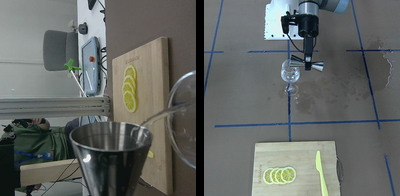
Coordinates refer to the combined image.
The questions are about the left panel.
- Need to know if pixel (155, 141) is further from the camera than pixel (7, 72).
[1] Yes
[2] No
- [2] No
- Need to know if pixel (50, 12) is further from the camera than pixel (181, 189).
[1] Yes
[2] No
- [1] Yes
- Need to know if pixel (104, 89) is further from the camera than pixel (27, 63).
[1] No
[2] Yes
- [1] No
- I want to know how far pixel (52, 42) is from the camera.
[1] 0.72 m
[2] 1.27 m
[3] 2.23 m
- [3] 2.23 m
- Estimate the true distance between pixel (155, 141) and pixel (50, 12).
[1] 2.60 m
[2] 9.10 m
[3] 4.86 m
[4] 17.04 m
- [1] 2.60 m
